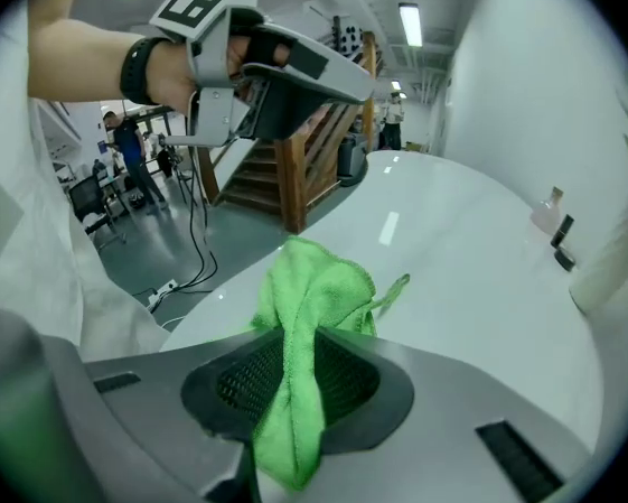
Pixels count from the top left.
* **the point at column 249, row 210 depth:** 188 centimetres
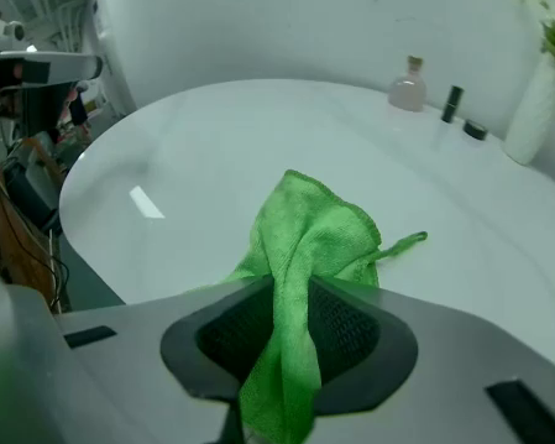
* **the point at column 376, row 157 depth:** 20 centimetres
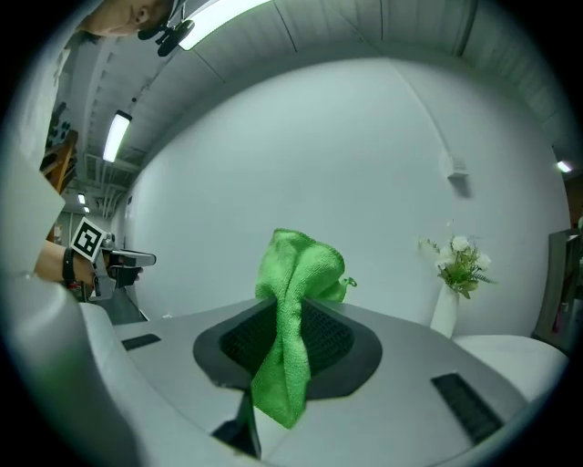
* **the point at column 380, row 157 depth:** 41 centimetres
